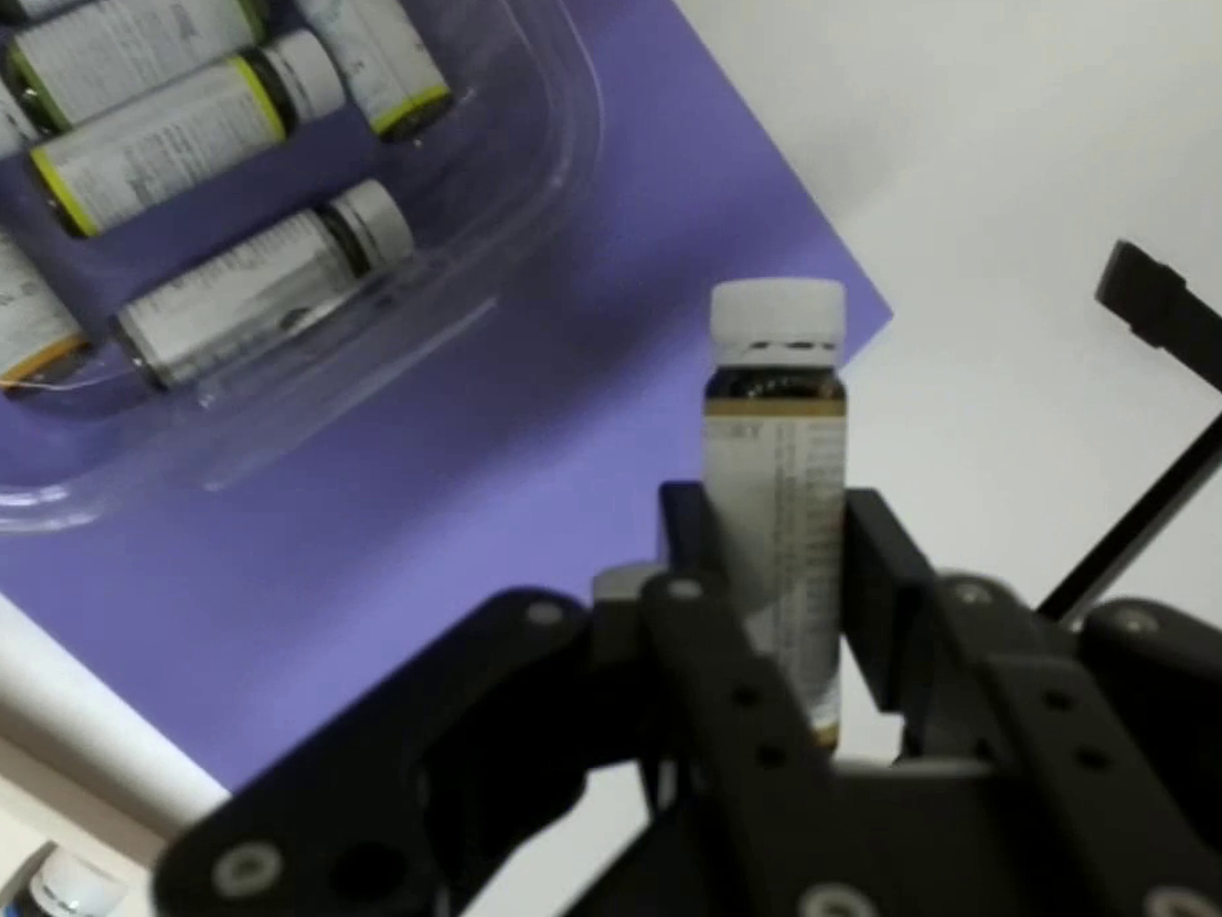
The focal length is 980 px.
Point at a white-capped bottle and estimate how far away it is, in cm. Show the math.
Location: (253, 296)
Edges: (133, 362), (404, 217)
Apparent size = √((404 − 133)² + (362 − 217)²) = 307 px
Real size ≈ 7.8 cm
Distance = focal length × real size / apparent size = 980 × 7.8 / 307 = 24.9 cm
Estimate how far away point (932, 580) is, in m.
0.132
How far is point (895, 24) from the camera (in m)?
0.335
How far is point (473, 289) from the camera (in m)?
0.294
